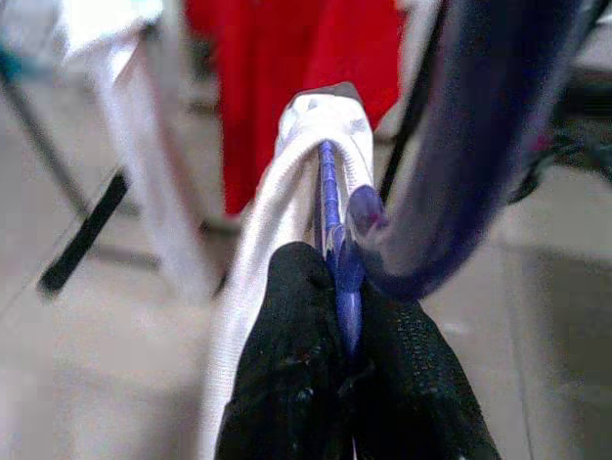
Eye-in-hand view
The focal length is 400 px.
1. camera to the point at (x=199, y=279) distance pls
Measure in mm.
around 789 millimetres
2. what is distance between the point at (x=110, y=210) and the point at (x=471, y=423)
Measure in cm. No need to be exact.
around 106 centimetres
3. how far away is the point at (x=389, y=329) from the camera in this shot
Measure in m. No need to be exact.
around 0.06 metres
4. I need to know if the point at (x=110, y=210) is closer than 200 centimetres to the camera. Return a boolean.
true
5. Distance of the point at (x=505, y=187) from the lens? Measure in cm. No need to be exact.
around 5 centimetres
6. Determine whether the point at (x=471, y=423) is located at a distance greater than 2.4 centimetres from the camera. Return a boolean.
true
